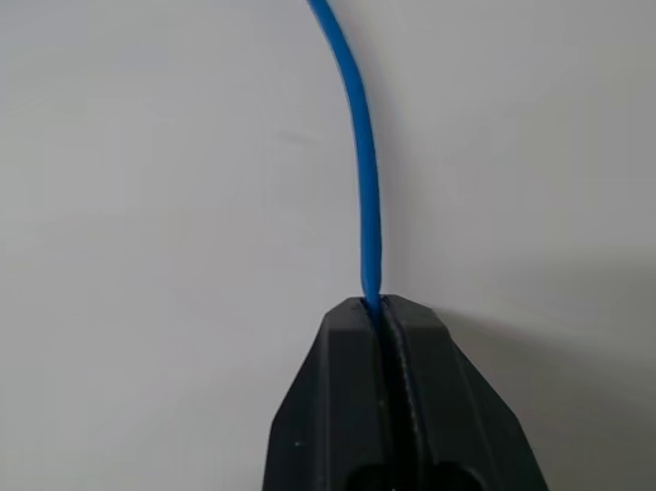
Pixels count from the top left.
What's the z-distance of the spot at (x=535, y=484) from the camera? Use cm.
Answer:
5.9 cm
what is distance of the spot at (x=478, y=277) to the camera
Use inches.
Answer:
4.1 in
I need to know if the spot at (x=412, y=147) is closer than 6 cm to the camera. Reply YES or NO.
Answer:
NO
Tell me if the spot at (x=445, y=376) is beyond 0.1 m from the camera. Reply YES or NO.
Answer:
NO
